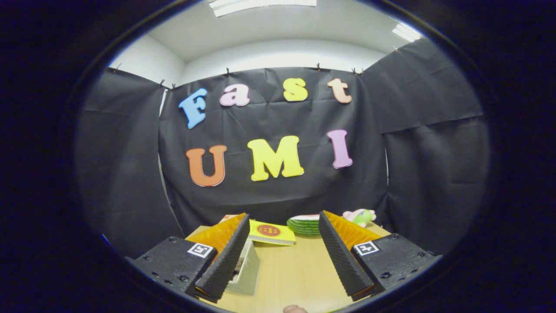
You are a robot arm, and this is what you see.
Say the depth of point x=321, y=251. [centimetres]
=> 48.7 centimetres
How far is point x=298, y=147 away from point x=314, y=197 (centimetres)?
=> 40.6 centimetres
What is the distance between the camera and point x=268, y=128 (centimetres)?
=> 95.4 centimetres
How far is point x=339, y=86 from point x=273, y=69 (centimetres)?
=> 59.6 centimetres
